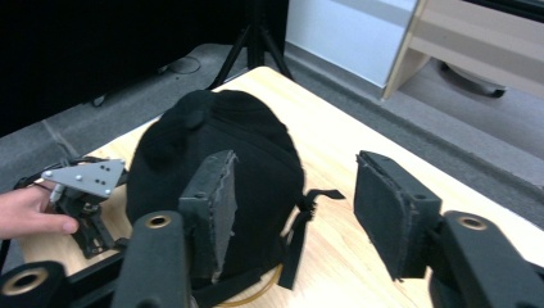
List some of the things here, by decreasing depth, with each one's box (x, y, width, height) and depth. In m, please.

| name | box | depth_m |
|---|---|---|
| black tripod | [208, 0, 85, 90] | 1.571 |
| black fabric bag | [127, 90, 216, 217] | 0.214 |

